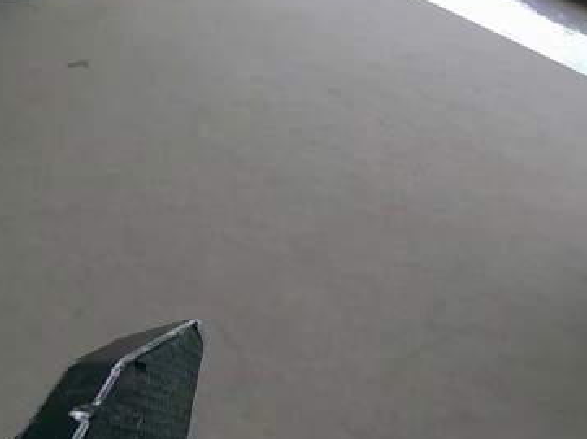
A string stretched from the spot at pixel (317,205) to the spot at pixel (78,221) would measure 3.1 inches.
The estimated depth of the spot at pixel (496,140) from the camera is 10.3 inches.
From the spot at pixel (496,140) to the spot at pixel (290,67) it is 3.9 inches.
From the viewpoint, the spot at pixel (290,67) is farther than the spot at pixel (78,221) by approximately 3.0 inches.
